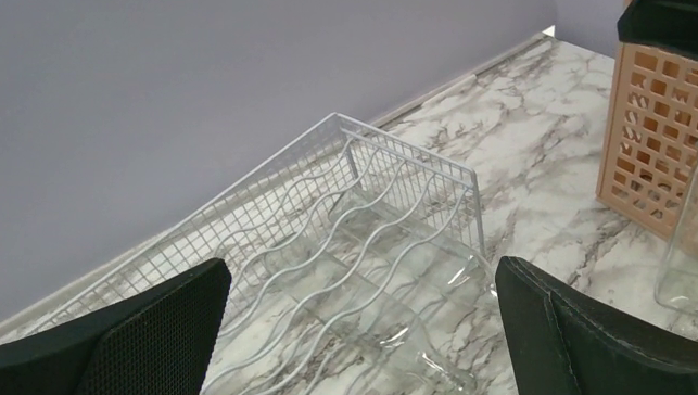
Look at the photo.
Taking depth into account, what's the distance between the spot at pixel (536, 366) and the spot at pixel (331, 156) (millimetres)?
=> Approximately 645 mm.
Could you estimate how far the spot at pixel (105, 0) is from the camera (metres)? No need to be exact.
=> It's roughly 0.54 m from the lens.
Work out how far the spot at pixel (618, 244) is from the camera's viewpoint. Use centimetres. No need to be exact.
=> Around 49 cm.
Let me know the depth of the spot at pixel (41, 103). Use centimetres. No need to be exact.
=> It's 56 cm away.
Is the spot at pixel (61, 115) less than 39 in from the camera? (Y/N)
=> Y
